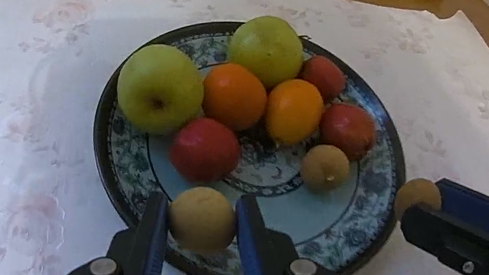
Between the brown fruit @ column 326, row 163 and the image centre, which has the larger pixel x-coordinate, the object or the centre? the object
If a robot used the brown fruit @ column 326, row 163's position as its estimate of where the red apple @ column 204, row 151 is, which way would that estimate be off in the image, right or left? right
